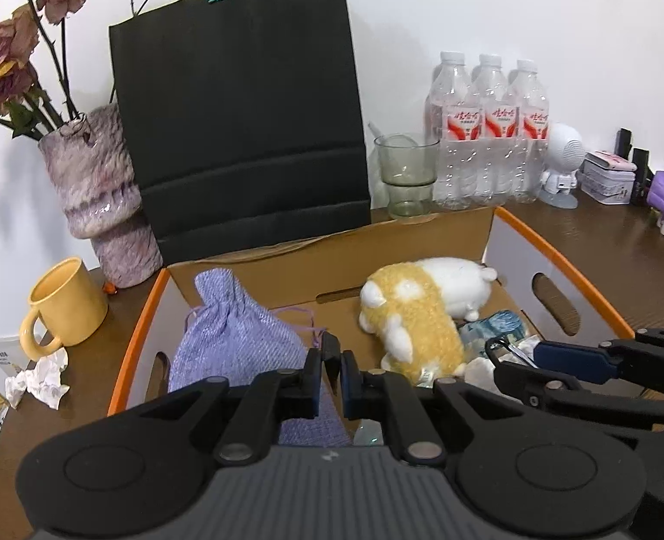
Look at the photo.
does the point at column 400, row 391 sit further than 7 inches away from the lens
no
Which would the camera see as farther away: the point at column 484, row 305 or the point at column 364, row 121? Answer in a sentence.
In this photo, of the point at column 484, row 305 and the point at column 364, row 121, the more distant one is the point at column 364, row 121.
How far back from the lens is the point at column 142, row 222 (inches)? Answer in a sentence.
Seen from the camera, the point at column 142, row 222 lies at a depth of 14.9 inches.
The point at column 335, row 289 vs the point at column 456, row 170: is the first one farther from the camera?
no
What is the distance between the camera and the point at column 224, row 153 (inches)? Answer in a sentence.
From the lens, the point at column 224, row 153 is about 12.0 inches away.
